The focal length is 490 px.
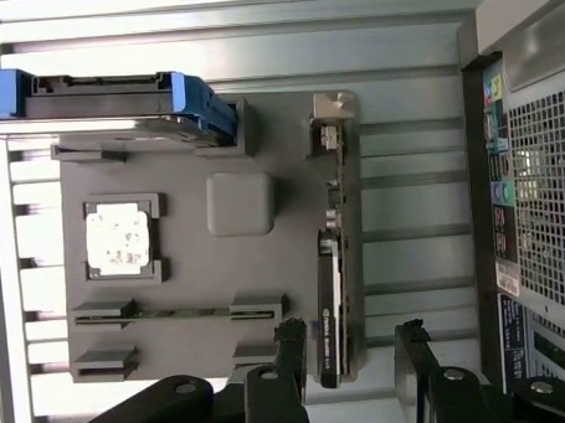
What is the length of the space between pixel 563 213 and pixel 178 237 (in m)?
0.25

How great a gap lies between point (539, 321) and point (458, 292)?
5.8cm

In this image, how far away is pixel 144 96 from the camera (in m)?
0.21

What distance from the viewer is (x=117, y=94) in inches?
8.30

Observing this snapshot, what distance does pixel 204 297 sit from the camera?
0.37m

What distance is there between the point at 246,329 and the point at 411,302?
12.4 cm

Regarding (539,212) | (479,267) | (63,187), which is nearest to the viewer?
(539,212)

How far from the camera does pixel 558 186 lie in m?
0.24

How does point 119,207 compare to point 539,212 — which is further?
point 119,207

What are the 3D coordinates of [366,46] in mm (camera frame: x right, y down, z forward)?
(62, -122, 351)

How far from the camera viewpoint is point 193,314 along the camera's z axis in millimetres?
350

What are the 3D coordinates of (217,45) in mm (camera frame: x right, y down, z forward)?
(-47, -123, 361)

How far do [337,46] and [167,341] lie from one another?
251mm

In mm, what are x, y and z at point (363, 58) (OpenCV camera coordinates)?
(60, -113, 352)

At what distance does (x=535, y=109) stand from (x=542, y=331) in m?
0.15

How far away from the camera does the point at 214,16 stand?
35.9 centimetres

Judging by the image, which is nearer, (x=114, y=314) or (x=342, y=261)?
(x=342, y=261)

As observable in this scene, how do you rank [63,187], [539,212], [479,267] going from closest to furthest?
[539,212] < [479,267] < [63,187]

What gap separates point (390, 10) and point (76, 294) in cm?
31.0

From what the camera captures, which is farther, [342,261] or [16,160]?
[16,160]

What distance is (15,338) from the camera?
15.22 inches

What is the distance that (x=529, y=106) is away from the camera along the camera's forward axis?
0.27 m

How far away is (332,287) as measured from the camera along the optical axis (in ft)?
0.93
